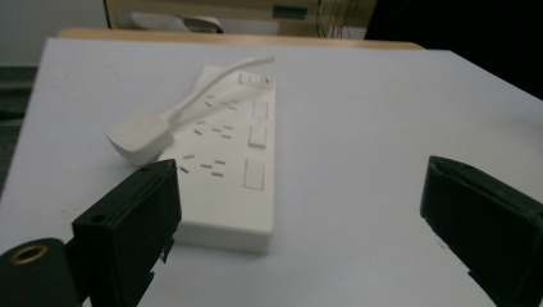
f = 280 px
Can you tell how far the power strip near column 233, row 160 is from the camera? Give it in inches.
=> 8.4 in
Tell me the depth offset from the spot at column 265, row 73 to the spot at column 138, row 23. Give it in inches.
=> 55.2 in
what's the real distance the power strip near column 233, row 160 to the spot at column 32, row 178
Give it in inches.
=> 5.6 in
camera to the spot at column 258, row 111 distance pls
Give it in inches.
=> 10.6 in
